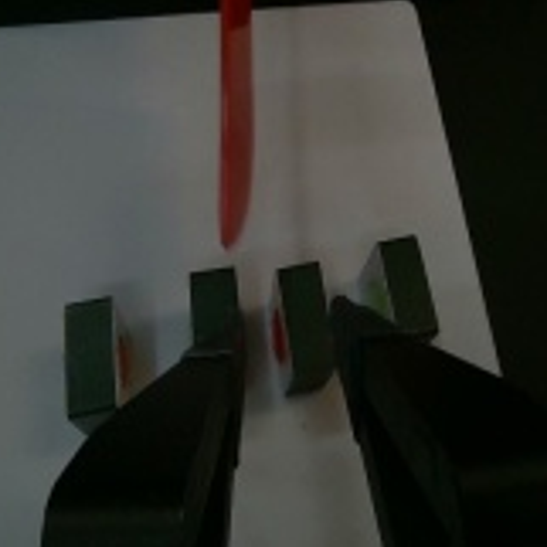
Input: Please report the distance between the lens and the surface at [283, 304]. I need it in inches. Just the number.
Output: 8.5
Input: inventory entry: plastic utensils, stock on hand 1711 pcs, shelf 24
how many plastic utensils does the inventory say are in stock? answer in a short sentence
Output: the inventory lists 1711 pcs in stock.
Input: How much distance separates the camera from the white cutting board near [49, 181] in inches? Just the number.
Output: 10.3
Input: What's the depth to the surface at [436, 487] in inches? Just the number.
Output: 3.2
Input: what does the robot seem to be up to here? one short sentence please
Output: it seems to be reaching in to pick up one of the small green blocks on the white surface.
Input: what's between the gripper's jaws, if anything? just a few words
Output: a dark green block
Input: Depth to the surface at [259, 45], please. I need it in inches. Just the number.
Output: 11.4
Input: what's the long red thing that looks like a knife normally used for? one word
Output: cutting
